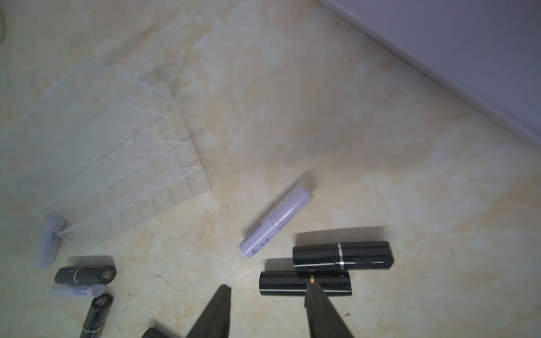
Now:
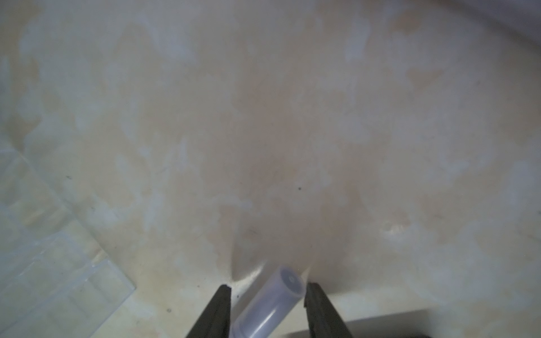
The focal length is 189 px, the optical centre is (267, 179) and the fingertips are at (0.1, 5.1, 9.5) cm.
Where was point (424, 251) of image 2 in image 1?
[384, 187]
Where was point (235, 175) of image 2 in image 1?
[287, 128]
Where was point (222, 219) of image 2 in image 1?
[274, 152]
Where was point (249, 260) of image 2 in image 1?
[284, 180]
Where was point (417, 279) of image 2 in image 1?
[379, 205]
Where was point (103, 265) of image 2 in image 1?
[197, 170]
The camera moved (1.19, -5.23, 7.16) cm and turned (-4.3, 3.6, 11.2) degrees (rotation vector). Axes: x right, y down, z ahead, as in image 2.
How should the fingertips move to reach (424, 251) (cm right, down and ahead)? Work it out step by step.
In image 1: (384, 187)
Lens distortion: small
With the camera's turn undone = (384, 187) rotated by (4.3, -3.6, -11.2) degrees = (367, 152)
Shift in y = 152 - 251 = -99 px
Pixels from centre = 152 - 179 = -27 px
Depth = (focal length · move down - pixels from centre · move ahead) / shift = (189 · (-5.23) - (-27) · 7.16) / (-99) = (-988.47 - (-193.32)) / (-99) = -795.15 / (-99) = 8.0 cm
Right of the camera ≈ 6.6 cm
Down from the camera ≈ 2.8 cm
Offset = (right, down, depth) - fingertips = (6.6, 2.8, 8.0) - (0.1, 5.1, 9.5) = (6.5, -2.3, -1.5) cm
If I closed now, would that point be between the fingertips? no
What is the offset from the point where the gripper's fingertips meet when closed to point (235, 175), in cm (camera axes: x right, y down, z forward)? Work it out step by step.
In image 1: (287, 128)
Lens distortion: small, but non-square pixels can throw off triangulation
Depth by eye ≈ 8.6 cm
Right of the camera = (x - centre x) · depth / focal length = (235 - 267) · 8.6 / 189 = -1.5 cm
Down from the camera = (y - centre y) · depth / focal length = (175 - 179) · 8.6 / 189 = -0.2 cm
Offset = (right, down, depth) - fingertips = (-1.5, -0.2, 8.6) - (0.1, 5.1, 9.5) = (-1.6, -5.3, -0.9) cm
If I closed now, would that point be between the fingertips? no
